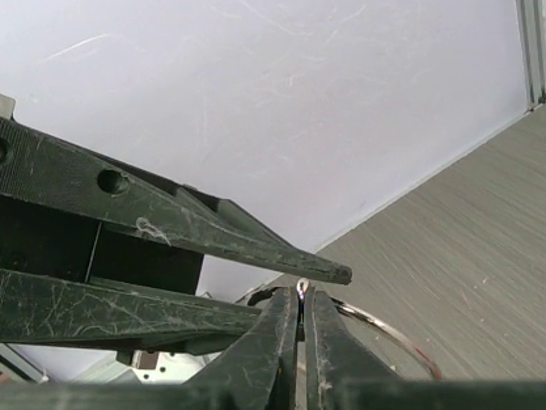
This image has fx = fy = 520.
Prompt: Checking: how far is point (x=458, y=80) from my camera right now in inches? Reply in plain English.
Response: Maybe 35.4 inches.

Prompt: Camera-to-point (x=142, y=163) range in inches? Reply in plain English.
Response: The depth is 30.3 inches.

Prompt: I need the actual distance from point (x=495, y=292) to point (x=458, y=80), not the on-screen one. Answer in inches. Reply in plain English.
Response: They're about 16.4 inches apart.

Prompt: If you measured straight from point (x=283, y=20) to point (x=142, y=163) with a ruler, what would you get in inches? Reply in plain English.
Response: Best guess: 11.4 inches.

